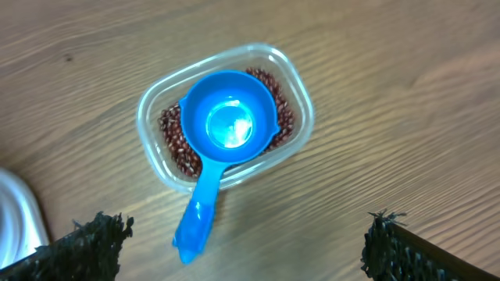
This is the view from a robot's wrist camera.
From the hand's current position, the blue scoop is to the left.
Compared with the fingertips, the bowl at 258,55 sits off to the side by 0.9 centimeters right.
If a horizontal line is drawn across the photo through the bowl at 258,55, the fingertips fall below it.
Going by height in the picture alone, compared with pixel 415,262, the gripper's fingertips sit higher.
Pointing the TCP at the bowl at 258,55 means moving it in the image up.
